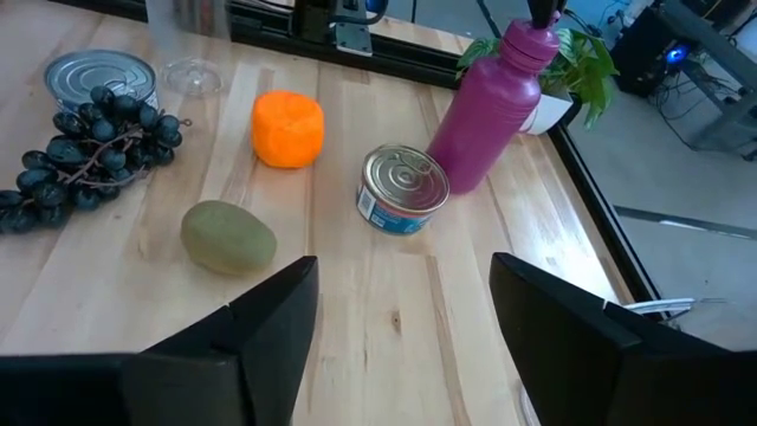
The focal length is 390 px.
In this image, the depth of the purple bottle is roughly 335 mm.
The tin can at pixel (x=403, y=191) has a width of 80 mm.
